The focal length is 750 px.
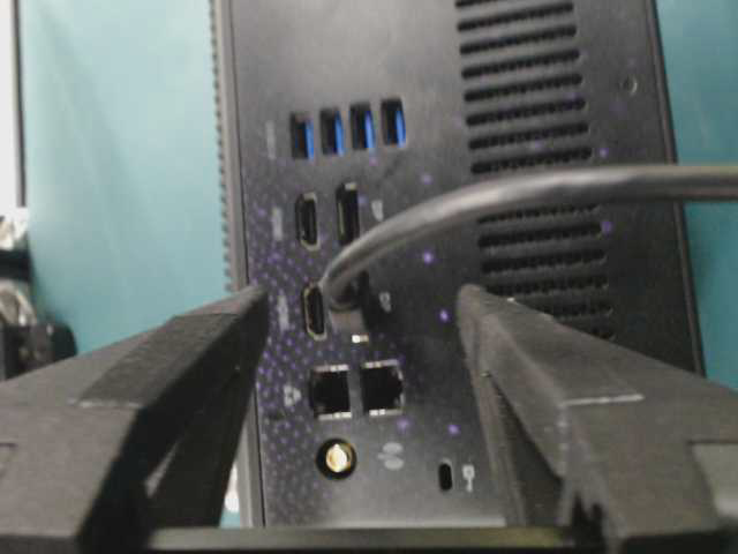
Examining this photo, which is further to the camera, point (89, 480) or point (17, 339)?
point (17, 339)

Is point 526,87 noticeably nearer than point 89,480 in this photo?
No

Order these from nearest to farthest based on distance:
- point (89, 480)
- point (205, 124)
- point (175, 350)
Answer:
point (89, 480), point (175, 350), point (205, 124)

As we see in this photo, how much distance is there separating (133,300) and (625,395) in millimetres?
366

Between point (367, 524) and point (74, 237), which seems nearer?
point (367, 524)

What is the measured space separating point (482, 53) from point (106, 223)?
0.967 feet

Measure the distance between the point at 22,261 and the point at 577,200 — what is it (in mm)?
402

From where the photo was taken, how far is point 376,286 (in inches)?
7.51

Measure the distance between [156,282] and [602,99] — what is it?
29.2 centimetres

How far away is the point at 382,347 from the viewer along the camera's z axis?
0.189 metres

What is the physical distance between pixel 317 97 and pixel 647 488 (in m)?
0.151

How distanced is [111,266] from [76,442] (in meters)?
0.363

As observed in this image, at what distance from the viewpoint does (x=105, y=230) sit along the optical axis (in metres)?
0.425

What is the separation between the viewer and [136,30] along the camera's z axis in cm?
42.7

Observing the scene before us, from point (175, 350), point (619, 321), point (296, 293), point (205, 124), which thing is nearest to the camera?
point (175, 350)

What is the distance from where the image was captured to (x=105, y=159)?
42.8 centimetres

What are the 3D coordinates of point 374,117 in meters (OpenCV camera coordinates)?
(0.002, -0.045, 0.195)

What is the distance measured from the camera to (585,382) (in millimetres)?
91

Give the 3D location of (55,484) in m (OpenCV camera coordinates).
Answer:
(-0.030, 0.019, 0.073)

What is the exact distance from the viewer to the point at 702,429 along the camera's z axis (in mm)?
79

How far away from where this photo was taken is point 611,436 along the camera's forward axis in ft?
0.259

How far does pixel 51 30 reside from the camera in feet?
1.461

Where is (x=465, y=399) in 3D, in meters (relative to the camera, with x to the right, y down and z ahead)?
(0.025, 0.027, 0.183)
